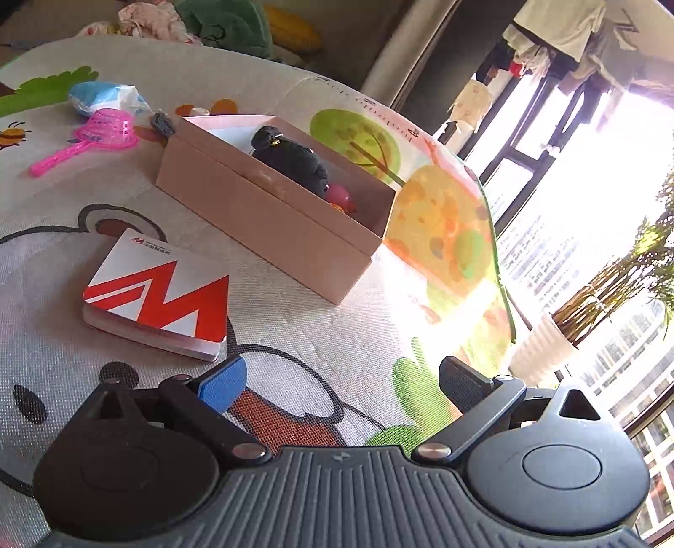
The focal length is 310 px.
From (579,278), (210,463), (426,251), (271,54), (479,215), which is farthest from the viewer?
(579,278)

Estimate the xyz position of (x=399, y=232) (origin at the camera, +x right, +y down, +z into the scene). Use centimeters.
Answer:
(9.3, -8.3, 49.2)

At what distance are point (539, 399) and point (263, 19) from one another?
47.31 inches

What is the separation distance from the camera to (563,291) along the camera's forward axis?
1.805m

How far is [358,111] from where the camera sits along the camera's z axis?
0.484 meters

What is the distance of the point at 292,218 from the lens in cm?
22.9

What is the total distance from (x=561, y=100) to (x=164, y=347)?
339.0cm

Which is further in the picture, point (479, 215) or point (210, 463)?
point (479, 215)

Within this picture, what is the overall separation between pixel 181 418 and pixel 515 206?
287.0 centimetres

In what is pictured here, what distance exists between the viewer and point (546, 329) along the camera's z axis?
4.345 feet

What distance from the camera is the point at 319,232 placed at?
0.230 m

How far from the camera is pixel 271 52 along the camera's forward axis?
2.645ft

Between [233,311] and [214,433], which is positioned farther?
[233,311]

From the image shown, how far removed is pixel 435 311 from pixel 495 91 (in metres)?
3.733

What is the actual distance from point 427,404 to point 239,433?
0.652 ft

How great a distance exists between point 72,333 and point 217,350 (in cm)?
8.1

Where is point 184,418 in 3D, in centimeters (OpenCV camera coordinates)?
(-3.9, 3.4, 6.7)

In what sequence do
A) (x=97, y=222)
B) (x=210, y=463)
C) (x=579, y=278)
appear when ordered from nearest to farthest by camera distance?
1. (x=210, y=463)
2. (x=97, y=222)
3. (x=579, y=278)

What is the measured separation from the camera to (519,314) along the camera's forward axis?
6.441 ft

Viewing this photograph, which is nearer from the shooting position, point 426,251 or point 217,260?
point 217,260

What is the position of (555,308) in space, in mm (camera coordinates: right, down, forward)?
(1211, 140, 1472)

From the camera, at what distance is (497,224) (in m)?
2.541

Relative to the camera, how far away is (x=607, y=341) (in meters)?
1.361
